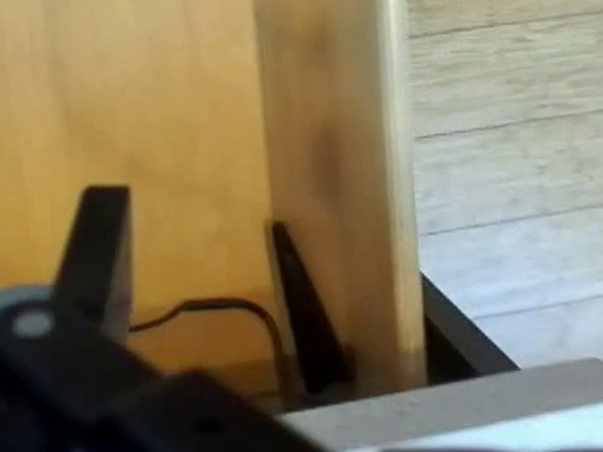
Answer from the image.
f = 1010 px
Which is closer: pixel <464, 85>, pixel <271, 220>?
Pixel <271, 220>.
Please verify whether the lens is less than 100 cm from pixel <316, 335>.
Yes.
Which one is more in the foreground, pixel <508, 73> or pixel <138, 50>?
Pixel <138, 50>.
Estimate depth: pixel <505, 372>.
Approx. 49.7 cm.
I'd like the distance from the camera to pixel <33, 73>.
Approx. 47.0 cm.
